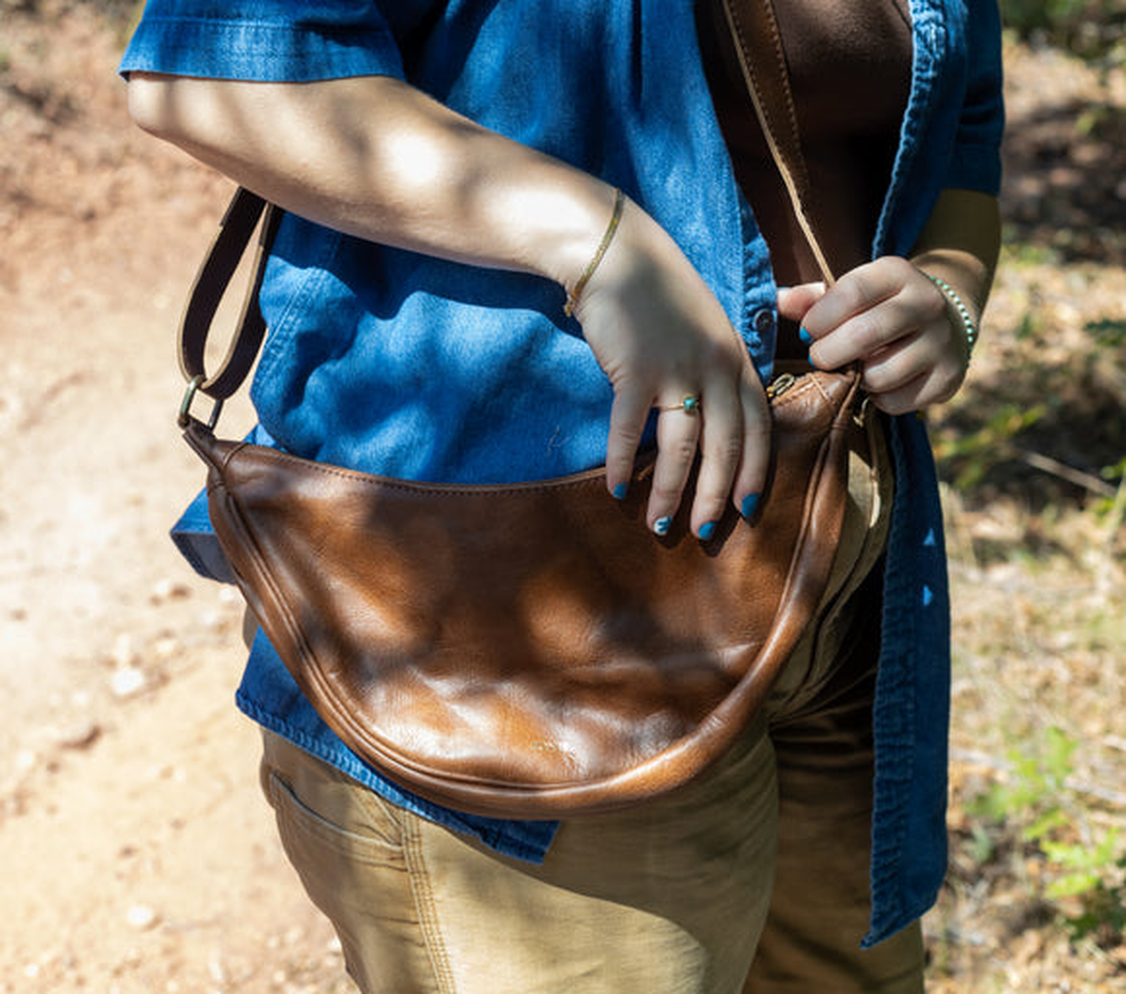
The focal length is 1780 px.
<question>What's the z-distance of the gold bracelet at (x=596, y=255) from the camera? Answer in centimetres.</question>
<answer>Roughly 77.1 cm.</answer>
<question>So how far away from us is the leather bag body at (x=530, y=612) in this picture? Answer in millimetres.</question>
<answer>I'd say 821 mm.</answer>
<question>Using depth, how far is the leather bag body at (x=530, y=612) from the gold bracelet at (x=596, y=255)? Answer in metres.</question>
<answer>approx 0.168 m</answer>
